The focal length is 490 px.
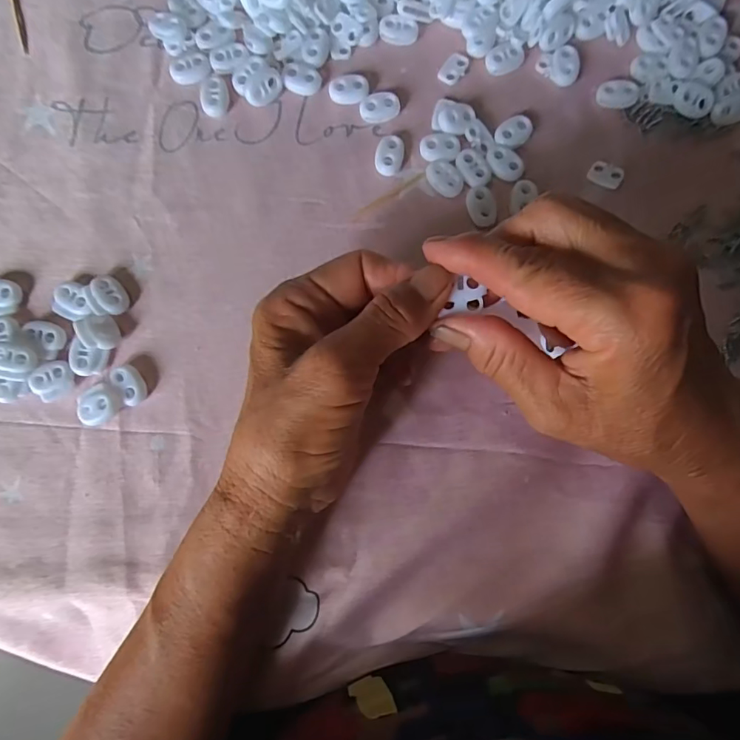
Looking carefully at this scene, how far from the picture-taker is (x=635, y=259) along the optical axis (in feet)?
0.568

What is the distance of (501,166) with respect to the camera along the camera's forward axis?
0.927 ft

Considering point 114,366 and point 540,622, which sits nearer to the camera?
point 540,622

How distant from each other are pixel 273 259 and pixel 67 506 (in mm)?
168

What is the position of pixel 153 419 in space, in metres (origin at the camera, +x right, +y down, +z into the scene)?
(-0.113, 0.027, 0.258)

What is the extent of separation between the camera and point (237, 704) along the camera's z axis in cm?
23.1

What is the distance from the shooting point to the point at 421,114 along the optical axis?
0.295 meters

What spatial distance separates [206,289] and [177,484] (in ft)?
0.347

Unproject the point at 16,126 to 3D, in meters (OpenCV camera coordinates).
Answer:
(-0.197, -0.134, 0.294)

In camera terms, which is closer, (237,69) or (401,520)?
(401,520)

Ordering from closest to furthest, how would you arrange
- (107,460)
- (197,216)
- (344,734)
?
(344,734) < (107,460) < (197,216)

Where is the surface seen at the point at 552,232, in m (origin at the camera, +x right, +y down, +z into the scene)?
(0.067, -0.050, 0.184)

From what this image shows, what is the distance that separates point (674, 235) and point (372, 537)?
0.234 metres

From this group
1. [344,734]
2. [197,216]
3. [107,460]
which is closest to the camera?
[344,734]

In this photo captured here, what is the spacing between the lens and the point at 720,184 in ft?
0.934

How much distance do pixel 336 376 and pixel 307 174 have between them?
161 mm

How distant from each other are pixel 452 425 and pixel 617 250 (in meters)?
0.117

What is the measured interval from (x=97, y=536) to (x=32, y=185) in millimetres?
196

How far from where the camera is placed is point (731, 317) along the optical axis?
268 millimetres

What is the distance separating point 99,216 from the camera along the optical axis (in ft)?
0.930

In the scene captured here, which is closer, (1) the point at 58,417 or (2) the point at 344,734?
(2) the point at 344,734

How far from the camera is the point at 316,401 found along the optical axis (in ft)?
0.574

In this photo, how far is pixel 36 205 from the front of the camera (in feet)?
0.936
